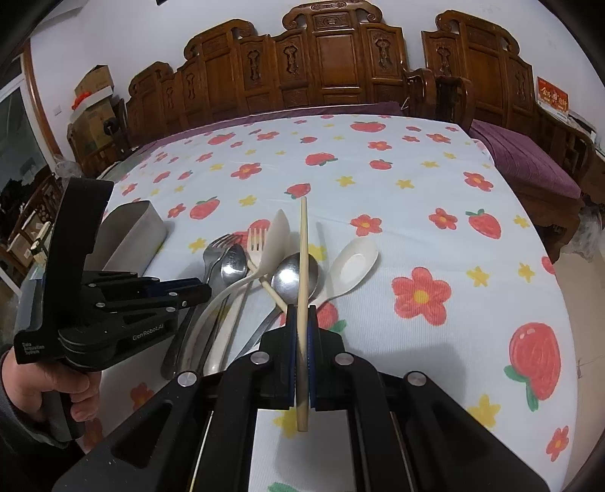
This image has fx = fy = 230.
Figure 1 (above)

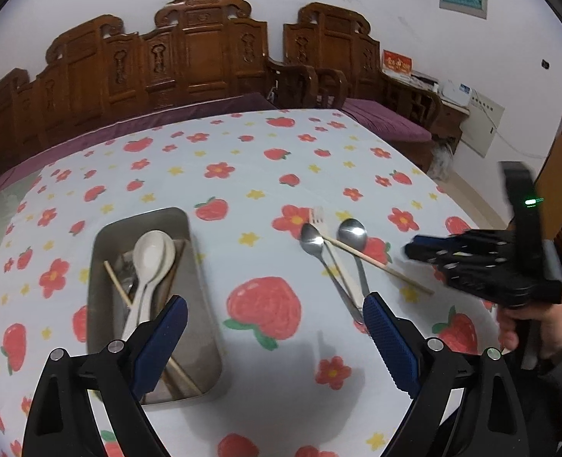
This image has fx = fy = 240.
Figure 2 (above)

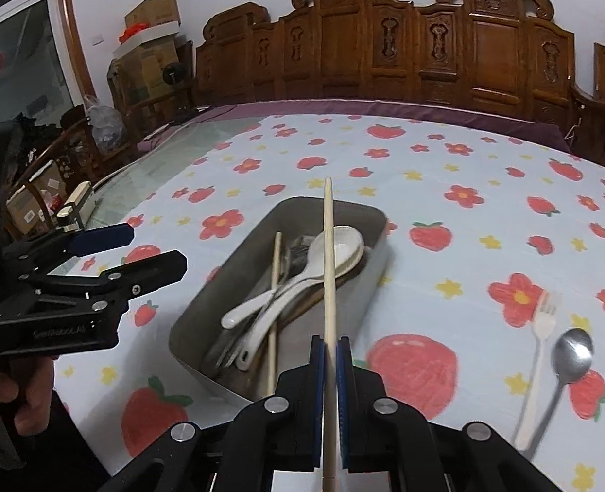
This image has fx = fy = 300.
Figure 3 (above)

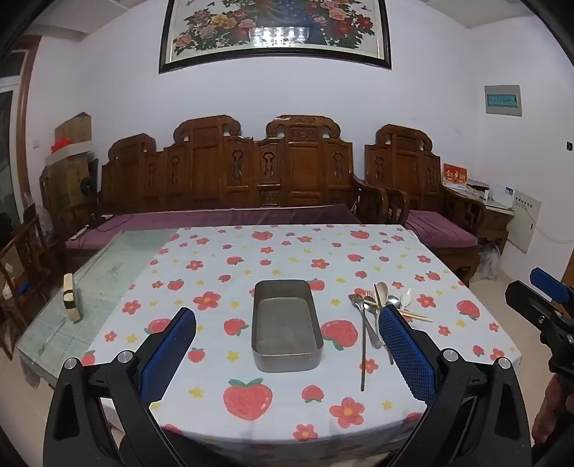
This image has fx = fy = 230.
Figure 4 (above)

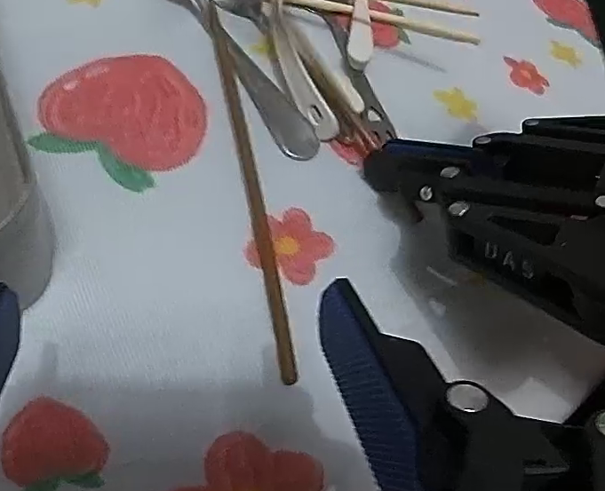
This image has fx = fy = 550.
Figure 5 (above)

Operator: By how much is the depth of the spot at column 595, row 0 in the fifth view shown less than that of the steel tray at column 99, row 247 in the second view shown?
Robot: 10.6cm
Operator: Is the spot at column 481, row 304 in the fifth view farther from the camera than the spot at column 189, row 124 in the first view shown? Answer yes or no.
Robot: no
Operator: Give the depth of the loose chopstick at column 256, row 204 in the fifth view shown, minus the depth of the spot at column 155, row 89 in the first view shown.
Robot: -92.8cm
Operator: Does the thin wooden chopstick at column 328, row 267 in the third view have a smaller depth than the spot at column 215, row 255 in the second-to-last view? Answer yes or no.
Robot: yes
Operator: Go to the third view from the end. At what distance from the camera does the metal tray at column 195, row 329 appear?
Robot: 23.8cm
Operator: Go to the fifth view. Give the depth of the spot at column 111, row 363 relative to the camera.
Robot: 17.8cm
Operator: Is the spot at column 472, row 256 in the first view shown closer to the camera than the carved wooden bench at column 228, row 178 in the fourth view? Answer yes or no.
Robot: yes
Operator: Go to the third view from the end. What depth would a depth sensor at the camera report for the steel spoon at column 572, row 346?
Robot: 16.0cm
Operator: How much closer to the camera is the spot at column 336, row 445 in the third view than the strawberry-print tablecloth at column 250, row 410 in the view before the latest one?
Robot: 16.7cm
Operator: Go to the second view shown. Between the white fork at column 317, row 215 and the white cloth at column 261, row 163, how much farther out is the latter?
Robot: 9.4cm
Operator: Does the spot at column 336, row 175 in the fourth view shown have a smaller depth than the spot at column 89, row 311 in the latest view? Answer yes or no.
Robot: no
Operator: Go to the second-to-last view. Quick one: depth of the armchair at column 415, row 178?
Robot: 154.0cm
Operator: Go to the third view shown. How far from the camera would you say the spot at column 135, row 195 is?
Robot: 60.3cm
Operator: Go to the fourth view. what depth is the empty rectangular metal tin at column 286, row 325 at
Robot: 44.4cm
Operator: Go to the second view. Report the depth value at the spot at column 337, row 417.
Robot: 16.1cm
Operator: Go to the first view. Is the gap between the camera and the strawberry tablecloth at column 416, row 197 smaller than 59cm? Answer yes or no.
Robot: yes
